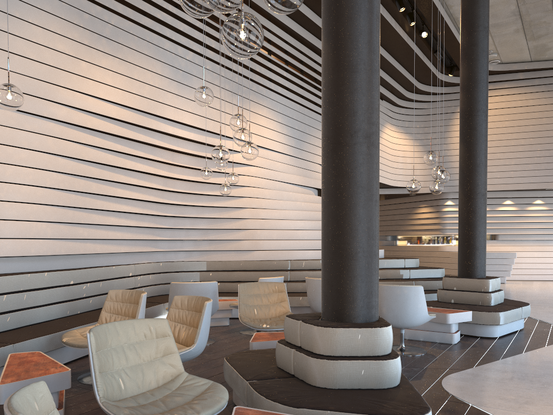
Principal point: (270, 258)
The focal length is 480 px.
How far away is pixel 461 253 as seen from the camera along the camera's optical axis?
681 centimetres

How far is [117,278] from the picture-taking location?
21.3ft

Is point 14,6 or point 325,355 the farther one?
point 14,6

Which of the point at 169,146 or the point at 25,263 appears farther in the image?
the point at 169,146

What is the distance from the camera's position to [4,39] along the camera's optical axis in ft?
14.9

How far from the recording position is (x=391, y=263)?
8.68 metres

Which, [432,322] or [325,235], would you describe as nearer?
[325,235]

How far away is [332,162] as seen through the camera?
2996 millimetres

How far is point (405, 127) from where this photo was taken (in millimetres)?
14343

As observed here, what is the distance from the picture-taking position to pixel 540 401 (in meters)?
3.62

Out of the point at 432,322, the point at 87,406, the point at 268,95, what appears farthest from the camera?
the point at 268,95

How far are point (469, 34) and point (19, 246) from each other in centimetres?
635

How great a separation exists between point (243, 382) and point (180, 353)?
70cm

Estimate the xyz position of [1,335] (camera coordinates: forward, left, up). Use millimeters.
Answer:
(4362, 2465, -698)

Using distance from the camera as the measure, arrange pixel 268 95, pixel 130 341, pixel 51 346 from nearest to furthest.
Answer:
1. pixel 130 341
2. pixel 51 346
3. pixel 268 95

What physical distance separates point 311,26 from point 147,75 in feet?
14.8

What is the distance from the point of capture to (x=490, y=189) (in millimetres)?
13831

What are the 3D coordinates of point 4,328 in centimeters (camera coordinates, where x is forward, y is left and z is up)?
(449, 252, -66)

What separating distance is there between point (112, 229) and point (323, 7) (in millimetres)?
4115

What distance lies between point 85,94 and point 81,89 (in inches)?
2.9

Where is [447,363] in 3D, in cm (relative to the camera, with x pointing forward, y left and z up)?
(477, -177, -105)

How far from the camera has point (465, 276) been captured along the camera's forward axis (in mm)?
6753

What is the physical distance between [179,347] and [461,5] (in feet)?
20.5
